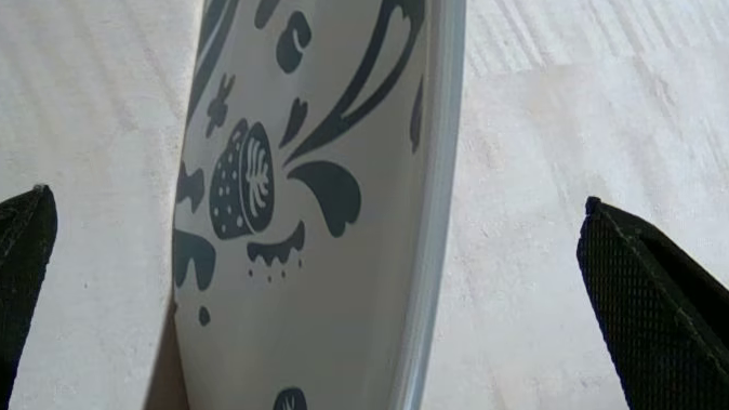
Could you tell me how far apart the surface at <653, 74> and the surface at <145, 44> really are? about 20.1 cm
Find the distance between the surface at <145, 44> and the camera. about 17.6 cm
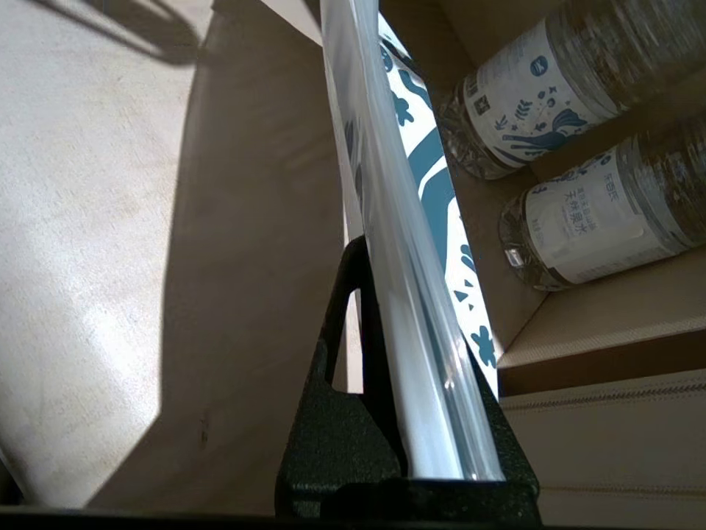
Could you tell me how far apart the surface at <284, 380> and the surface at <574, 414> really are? about 14.7 cm
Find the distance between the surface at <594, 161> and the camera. about 27.4 cm
